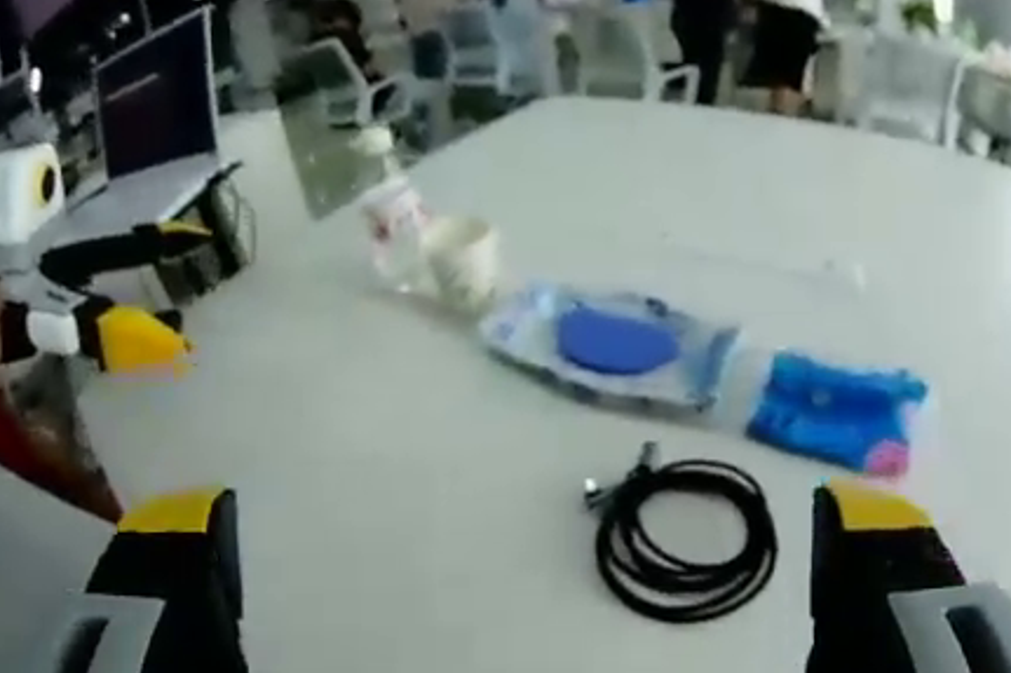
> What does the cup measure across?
6.3 cm
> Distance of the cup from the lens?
48.3 cm
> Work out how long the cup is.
9.0 cm
